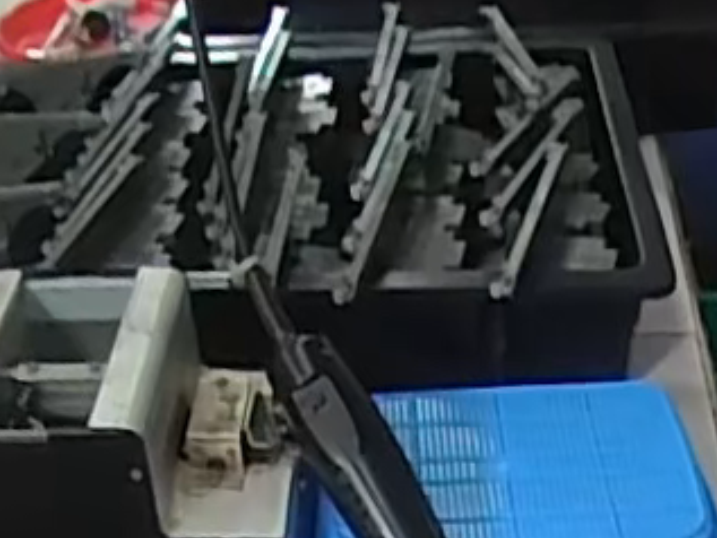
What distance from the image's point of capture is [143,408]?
56.8 centimetres

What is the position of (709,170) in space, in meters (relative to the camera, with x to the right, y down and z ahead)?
(0.370, -0.104, 1.398)

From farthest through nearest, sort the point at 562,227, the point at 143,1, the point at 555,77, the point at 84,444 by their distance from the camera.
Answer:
the point at 143,1
the point at 555,77
the point at 562,227
the point at 84,444

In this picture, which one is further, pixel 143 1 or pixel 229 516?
pixel 143 1

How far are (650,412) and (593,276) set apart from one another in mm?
78

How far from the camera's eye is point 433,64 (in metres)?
0.941

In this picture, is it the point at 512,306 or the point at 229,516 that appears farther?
the point at 512,306

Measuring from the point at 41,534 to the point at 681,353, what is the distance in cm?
40.7

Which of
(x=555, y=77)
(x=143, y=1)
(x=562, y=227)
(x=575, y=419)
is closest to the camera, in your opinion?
(x=575, y=419)

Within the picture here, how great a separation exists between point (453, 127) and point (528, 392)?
9.62 inches

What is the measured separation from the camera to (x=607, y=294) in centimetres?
69.2

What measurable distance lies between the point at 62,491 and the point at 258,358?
0.511 ft

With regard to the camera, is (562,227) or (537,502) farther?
(562,227)

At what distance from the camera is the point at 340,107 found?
938mm

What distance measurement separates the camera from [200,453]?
60.6 cm

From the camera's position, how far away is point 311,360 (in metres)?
0.596

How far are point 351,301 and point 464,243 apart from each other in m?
0.082

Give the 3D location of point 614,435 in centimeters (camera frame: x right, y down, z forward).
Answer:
(12.9, 8.4, 66.3)

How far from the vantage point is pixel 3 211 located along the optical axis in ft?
2.576

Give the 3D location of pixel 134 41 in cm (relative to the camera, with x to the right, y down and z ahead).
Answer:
(-22.3, -22.6, 129.0)

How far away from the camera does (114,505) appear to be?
0.567 meters

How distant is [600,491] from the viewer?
0.624 m
